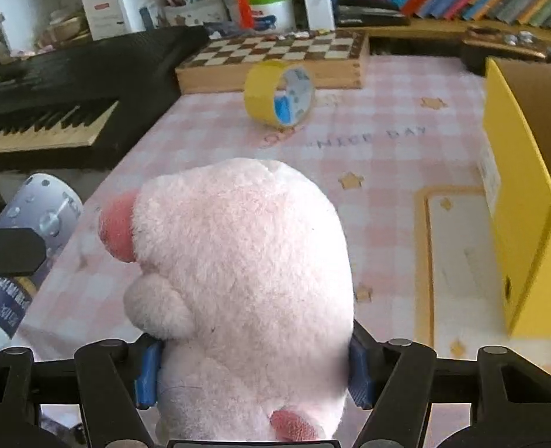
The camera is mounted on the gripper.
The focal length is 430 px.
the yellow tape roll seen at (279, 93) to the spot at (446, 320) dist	32.0cm
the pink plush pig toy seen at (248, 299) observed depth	10.1cm
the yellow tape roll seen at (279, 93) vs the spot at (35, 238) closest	The spot at (35, 238)
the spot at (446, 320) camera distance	29.0cm
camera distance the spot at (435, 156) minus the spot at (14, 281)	29.7cm
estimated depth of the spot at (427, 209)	38.4cm
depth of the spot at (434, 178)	41.3cm
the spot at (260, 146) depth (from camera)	50.6cm
